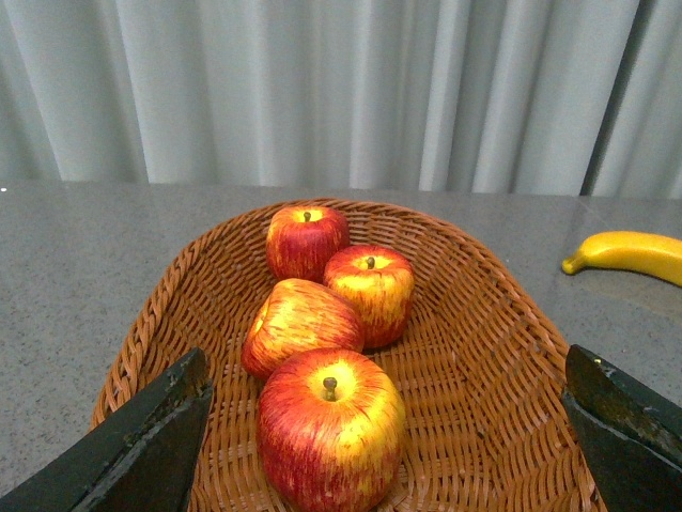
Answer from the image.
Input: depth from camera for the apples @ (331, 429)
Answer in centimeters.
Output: 17.4 cm
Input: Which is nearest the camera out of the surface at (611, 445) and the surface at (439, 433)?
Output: the surface at (611, 445)
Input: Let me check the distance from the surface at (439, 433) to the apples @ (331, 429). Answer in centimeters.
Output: 10.0 cm
